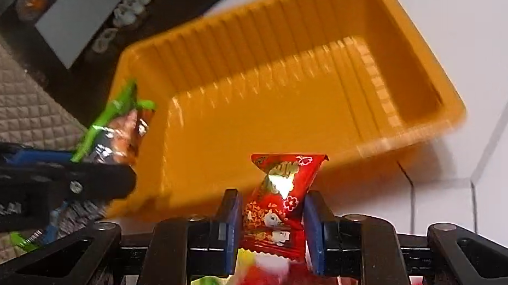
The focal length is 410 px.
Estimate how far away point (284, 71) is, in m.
0.411
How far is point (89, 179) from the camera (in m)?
0.167
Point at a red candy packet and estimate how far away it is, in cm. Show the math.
Pixel: (279, 194)
Endpoints: (267, 254), (290, 153)
Size in pixels = √((290 - 267)² + (254 - 153)²) = 104 px
Actual size ≈ 3.8 cm
Depth = focal length × actual size / size in pixels = 410 × 3.8 / 104 = 15.0 cm
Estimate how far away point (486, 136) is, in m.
0.286
